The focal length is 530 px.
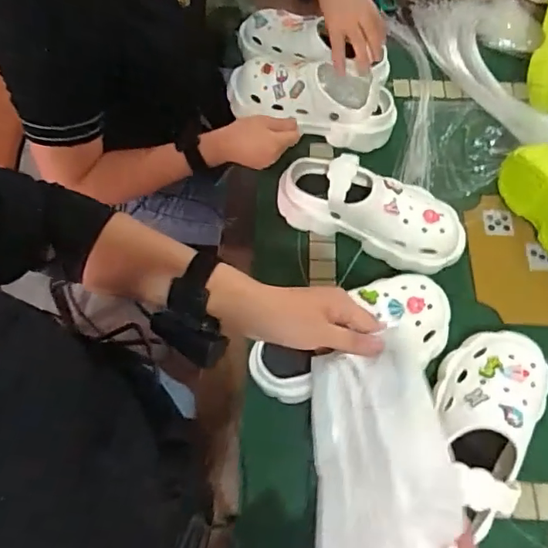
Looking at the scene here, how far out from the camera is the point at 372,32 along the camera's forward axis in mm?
792

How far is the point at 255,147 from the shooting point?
730mm

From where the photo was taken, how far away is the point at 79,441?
433mm

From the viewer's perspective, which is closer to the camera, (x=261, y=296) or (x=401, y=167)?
(x=261, y=296)

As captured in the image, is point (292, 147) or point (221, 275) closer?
point (221, 275)

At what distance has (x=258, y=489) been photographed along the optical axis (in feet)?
2.208

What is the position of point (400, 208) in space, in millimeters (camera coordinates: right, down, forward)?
(172, -91, 712)

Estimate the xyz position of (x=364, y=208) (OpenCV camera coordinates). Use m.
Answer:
(0.122, -0.089, 0.702)

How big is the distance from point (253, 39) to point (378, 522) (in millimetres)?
746

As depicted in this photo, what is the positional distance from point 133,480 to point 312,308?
0.195m

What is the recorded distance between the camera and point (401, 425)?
1.331 feet

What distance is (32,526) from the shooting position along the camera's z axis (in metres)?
0.394

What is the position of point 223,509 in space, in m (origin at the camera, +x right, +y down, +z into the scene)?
(-0.058, 0.272, 0.637)

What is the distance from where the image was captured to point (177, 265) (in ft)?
1.468

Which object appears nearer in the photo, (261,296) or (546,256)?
(261,296)

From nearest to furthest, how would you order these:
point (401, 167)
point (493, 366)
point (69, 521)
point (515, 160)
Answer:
point (69, 521) → point (493, 366) → point (515, 160) → point (401, 167)

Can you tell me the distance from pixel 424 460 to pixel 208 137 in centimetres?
50.7

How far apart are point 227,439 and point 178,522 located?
9.47 inches

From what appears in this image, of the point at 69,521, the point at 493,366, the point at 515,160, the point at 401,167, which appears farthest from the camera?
the point at 401,167

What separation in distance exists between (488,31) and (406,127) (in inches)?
10.71

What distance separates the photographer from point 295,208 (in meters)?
0.758

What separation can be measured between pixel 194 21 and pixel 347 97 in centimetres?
25.7

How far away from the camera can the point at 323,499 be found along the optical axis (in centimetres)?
43.6
